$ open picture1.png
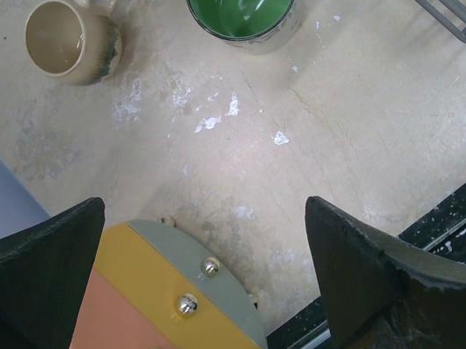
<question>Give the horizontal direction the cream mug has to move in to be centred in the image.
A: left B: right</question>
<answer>B</answer>
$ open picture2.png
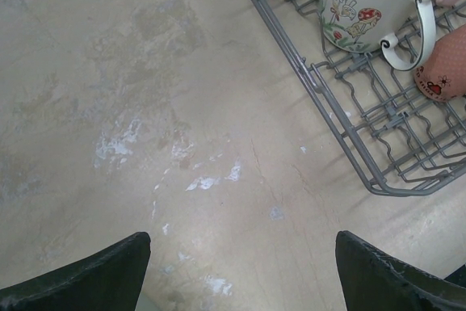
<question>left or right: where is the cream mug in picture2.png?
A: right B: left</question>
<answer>A</answer>
